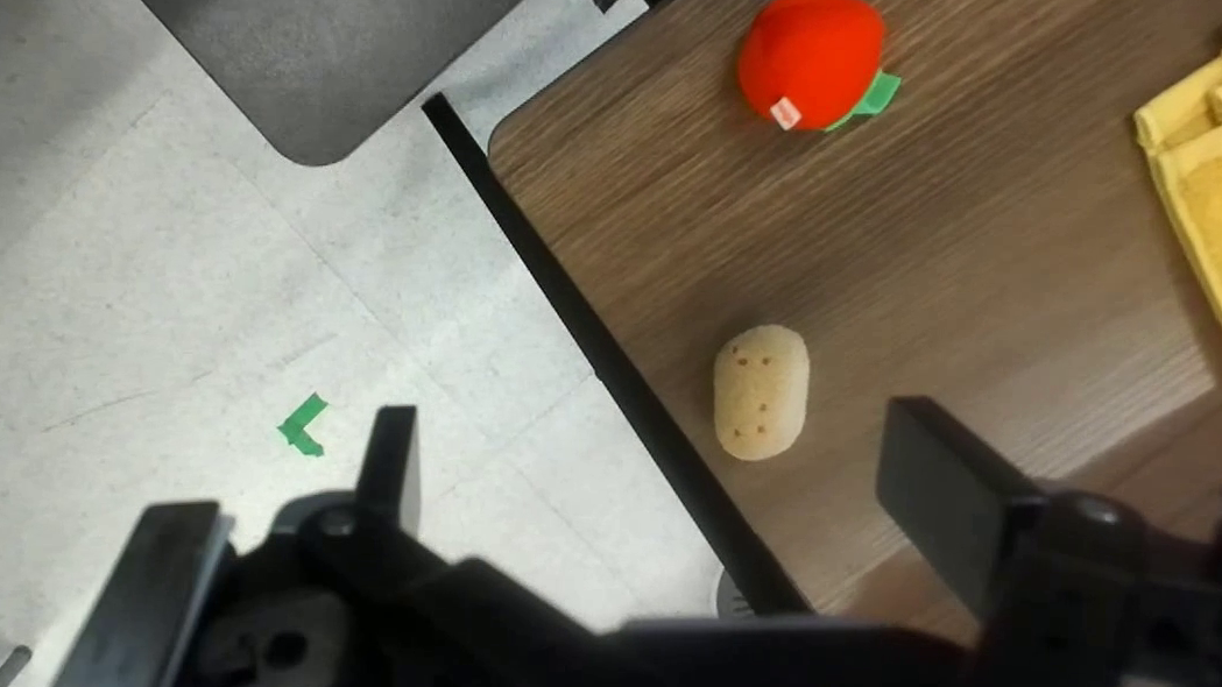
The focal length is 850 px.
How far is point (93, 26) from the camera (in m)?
1.001
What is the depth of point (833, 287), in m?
0.378
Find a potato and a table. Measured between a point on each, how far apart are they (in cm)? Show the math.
Potato: pixel (762, 391), depth ≈ 35.3 cm
Table: pixel (998, 233), depth ≈ 37.3 cm
Difference in the image plane ≈ 12.8 cm
Depth difference = 37.3 - 35.3 = 2.0 cm
Straight-line distance = sqrt(difference in the image plane^2 + depth difference^2) = sqrt(12.8^2 + 2.0^2) = 13.0 cm
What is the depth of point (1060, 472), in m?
0.400
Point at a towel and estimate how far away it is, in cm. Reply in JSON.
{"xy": [1221, 183], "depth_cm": 36.0}
